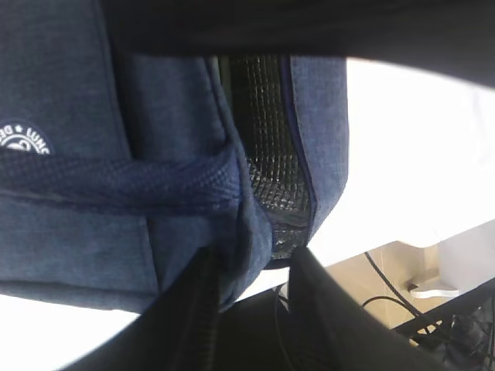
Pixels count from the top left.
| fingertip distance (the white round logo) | 122 mm |
